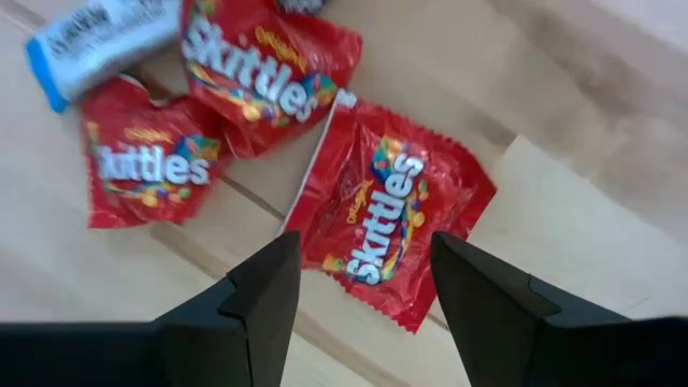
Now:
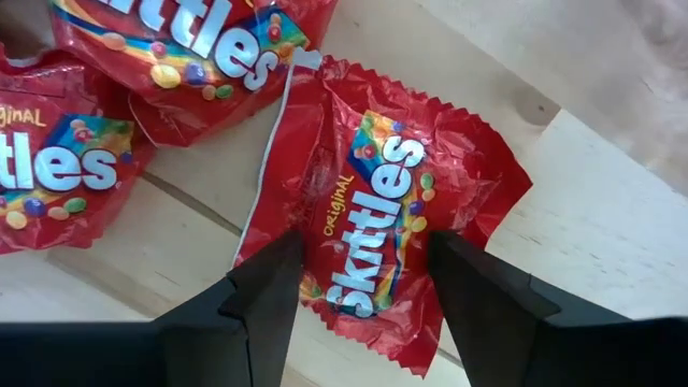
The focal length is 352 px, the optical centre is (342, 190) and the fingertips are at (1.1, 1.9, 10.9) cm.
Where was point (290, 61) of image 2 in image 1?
[331, 103]
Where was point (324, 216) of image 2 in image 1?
[348, 209]
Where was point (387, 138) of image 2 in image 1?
[397, 155]
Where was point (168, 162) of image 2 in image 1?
[238, 168]
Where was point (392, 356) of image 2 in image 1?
[393, 316]
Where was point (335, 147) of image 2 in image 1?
[361, 160]
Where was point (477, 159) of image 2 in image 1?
[460, 173]
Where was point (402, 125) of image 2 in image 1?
[408, 147]
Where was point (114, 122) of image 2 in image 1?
[209, 141]
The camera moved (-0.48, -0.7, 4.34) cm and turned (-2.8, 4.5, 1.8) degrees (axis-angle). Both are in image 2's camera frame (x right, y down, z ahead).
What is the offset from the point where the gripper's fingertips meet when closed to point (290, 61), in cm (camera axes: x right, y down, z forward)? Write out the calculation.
Match in image 1: (331, 103)
Lens distortion: small
Without the rotation = (331, 103) rotated by (2.8, -4.5, -1.8) degrees = (300, 85)
Shift in y = 85 - 61 = 24 px
Pixels from centre = 85 - 190 = -105 px
Depth = (focal length * move down - pixels from centre * move ahead) / shift = (352 * (-0.7) - (-105) * 4.34) / 24 = (-246.4 - (-455.7)) / 24 = 209.3 / 24 = 8.7 cm
Right of the camera = (x - centre x) * depth / focal length = (290 - 342) * 8.7 / 352 = -1.3 cm
Down from the camera = (y - centre y) * depth / focal length = (61 - 190) * 8.7 / 352 = -3.2 cm
From the fingertips = (right, down, depth) - fingertips = (-1.3, -3.2, 8.7) - (1.1, 1.9, 10.9) = (-2.4, -5.1, -2.2) cm
Between the fingers? no
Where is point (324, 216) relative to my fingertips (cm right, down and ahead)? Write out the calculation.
Match in image 1: (348, 209)
Lens distortion: small
Without the rotation = (348, 209) rotated by (2.8, -4.5, -1.8) degrees = (321, 192)
Shift in y = 192 - 216 = -24 px
Pixels from centre = 192 - 190 = 2 px
Depth = (focal length * move down - pixels from centre * move ahead) / shift = (352 * (-0.7) - 2 * 4.34) / (-24) = (-246.4 - 8.68) / (-24) = -255.08 / (-24) = 10.6 cm
Right of the camera = (x - centre x) * depth / focal length = (324 - 342) * 10.6 / 352 = -0.5 cm
Down from the camera = (y - centre y) * depth / focal length = (216 - 190) * 10.6 / 352 = 0.8 cm
From the fingertips = (right, down, depth) - fingertips = (-0.5, 0.8, 10.6) - (1.1, 1.9, 10.9) = (-1.6, -1.1, -0.3) cm
Between the fingers? maybe
